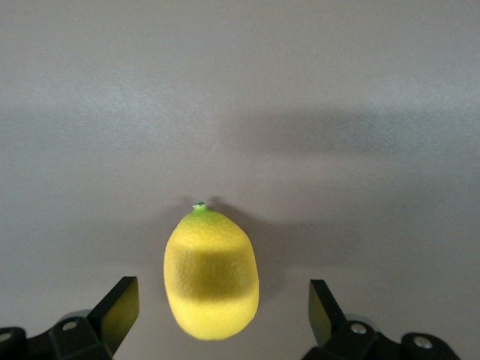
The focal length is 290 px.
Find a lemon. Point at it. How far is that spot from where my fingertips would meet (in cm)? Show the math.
Where the fingertips would meet: at (224, 293), depth ~ 16.4 cm
Lemon: at (211, 274), depth ~ 17.5 cm
Forward = object depth - fingertip depth = 17.5 - 16.4 = 1.1 cm
Right of the fingertips ~ -0.8 cm
Down from the fingertips ~ -0.7 cm
Distance = sqrt(forward**2 + right**2 + down**2) = sqrt(1.1**2 + (-0.8)**2 + (-0.7)**2) = 1.5 cm
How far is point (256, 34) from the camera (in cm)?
19.6
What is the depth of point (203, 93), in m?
0.205
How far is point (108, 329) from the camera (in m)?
0.118
